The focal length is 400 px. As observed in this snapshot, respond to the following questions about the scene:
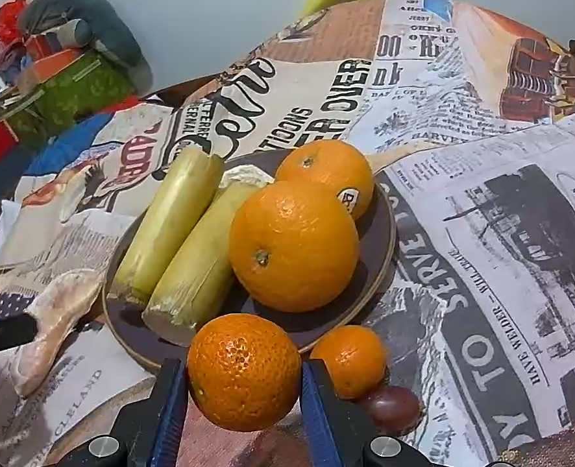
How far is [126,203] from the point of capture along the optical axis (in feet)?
1.10

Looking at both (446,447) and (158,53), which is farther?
(158,53)

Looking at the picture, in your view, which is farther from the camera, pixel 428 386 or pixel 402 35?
pixel 402 35

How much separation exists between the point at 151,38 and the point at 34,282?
1.56 m

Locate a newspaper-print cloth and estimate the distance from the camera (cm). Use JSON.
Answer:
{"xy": [544, 234], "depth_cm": 21.0}

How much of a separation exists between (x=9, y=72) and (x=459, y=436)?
1989 mm

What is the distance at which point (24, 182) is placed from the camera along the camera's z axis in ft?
2.93

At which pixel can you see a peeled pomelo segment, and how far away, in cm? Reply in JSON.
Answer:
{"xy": [56, 311], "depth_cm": 23.1}

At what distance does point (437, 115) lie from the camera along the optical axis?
0.33 meters

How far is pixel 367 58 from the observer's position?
483mm

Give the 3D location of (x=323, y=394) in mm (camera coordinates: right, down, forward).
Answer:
(10, 41, 97)

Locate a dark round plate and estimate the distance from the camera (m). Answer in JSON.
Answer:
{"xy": [381, 260], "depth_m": 0.212}

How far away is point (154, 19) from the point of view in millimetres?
1457

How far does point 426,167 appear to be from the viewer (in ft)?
0.90

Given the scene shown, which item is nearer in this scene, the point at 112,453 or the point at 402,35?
the point at 112,453

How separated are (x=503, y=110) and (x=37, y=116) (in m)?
1.64

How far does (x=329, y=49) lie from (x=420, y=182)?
33.8 centimetres

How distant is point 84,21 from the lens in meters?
1.34

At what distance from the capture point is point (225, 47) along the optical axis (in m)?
1.50

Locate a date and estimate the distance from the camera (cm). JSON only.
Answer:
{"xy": [393, 405], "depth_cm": 14.6}

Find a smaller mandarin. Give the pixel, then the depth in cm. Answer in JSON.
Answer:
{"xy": [348, 360], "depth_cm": 15.7}

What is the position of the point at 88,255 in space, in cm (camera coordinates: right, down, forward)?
(-16.5, 1.6, 30.6)
